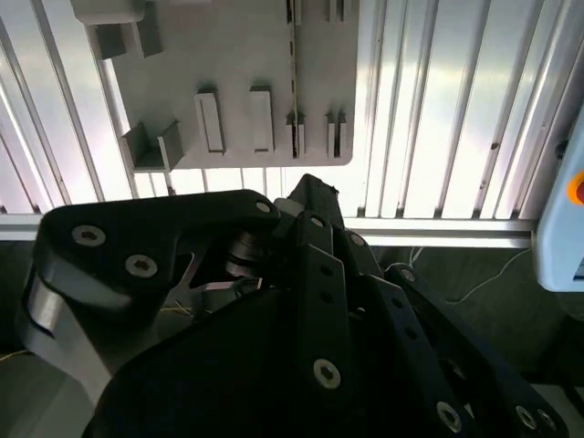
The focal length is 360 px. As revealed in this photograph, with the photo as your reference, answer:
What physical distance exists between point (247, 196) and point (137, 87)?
10.23 inches

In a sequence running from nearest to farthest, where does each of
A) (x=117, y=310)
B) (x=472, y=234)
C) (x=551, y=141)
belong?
(x=117, y=310), (x=551, y=141), (x=472, y=234)

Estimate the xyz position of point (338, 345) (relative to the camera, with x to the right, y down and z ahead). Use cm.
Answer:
(0.9, 2.5, 7.1)

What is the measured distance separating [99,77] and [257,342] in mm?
331

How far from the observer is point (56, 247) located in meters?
0.067

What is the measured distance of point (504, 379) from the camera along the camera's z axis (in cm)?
8.7

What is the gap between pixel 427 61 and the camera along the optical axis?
30.2cm

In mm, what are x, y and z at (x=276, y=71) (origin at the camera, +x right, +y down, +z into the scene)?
(-12, -122, 303)

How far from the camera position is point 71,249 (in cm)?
6.8

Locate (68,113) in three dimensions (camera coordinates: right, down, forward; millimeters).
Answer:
(-210, -98, 338)

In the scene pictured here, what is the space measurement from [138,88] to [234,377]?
316mm

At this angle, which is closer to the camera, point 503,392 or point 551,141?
point 503,392

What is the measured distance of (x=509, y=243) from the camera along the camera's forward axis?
0.389m

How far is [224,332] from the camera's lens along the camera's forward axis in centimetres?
7.1

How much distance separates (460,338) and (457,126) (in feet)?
0.918

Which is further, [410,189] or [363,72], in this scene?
[410,189]

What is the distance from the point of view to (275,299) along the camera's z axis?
0.086m

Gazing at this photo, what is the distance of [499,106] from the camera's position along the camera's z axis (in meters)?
0.318

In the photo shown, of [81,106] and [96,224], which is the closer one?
[96,224]

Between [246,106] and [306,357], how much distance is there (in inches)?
11.23

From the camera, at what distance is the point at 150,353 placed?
61 mm

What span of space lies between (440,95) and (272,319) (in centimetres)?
30.1

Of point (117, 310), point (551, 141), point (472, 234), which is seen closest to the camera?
point (117, 310)
